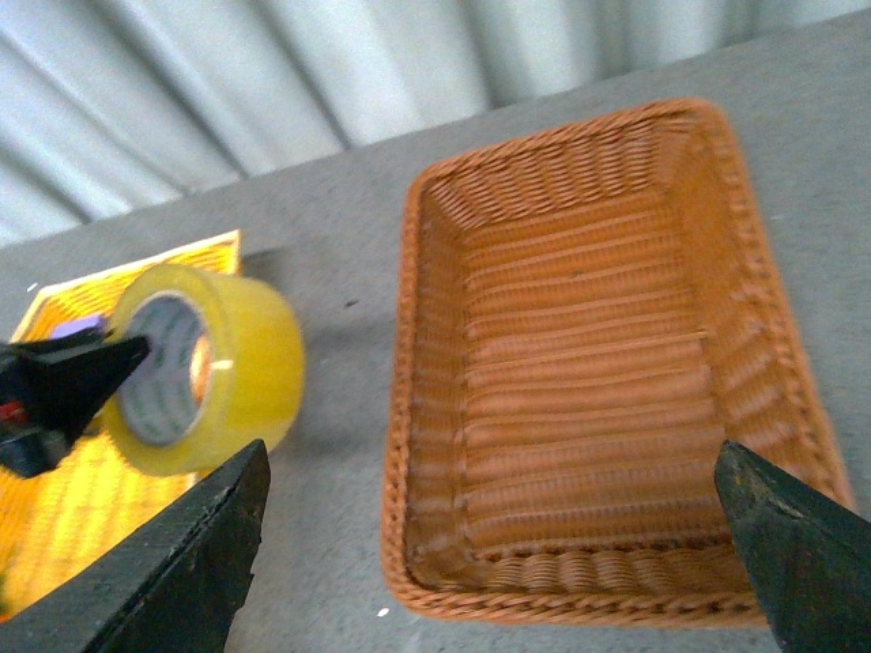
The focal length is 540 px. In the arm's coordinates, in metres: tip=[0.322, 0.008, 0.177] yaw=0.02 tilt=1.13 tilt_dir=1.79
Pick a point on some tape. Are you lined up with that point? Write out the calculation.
Tape: pixel (173, 422)
Spot straight below the gripper: (612, 591)
Error right in the picture ~ -0.204 m
Error up in the picture ~ 0.078 m
Picture right, in the arm's axes = (cos(yaw), sin(yaw)) = (cos(0.02), sin(0.02)) = (1.000, 0.020)
Picture up, in the arm's axes = (-sin(yaw), cos(yaw)) = (-0.020, 1.000)
Move = error right * picture right + error up * picture up = -0.204 * (1.000, 0.020) + 0.078 * (-0.020, 1.000) = (-0.206, 0.074) m
New position = tip + move = (0.322, 0.008) + (-0.206, 0.074) = (0.116, 0.082) m
Length of the move = sqrt((-0.206)**2 + 0.074**2) = 0.219 m
Lined up (within 0.02 m)? 0.219 >= 0.02, so no
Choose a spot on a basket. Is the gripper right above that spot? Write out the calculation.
Basket: pixel (596, 325)
Spot straight below the gripper: (612, 591)
Error right in the picture ~ 0.012 m (measured parallel to the ground, though from here the point appears left of the landing spot)
Error up in the picture ~ 0.183 m
Picture right, in the arm's axes = (cos(yaw), sin(yaw)) = (cos(0.02), sin(0.02)) = (1.000, 0.020)
Picture up, in the arm's axes = (-sin(yaw), cos(yaw)) = (-0.020, 1.000)
Move = error right * picture right + error up * picture up = 0.012 * (1.000, 0.020) + 0.183 * (-0.020, 1.000) = (0.008, 0.183) m
New position = tip + move = (0.322, 0.008) + (0.008, 0.183) = (0.330, 0.191) m
Length of the move = sqrt(0.008**2 + 0.183**2) = 0.183 m
Lined up (within 0.02 m)? 0.183 >= 0.02, so no
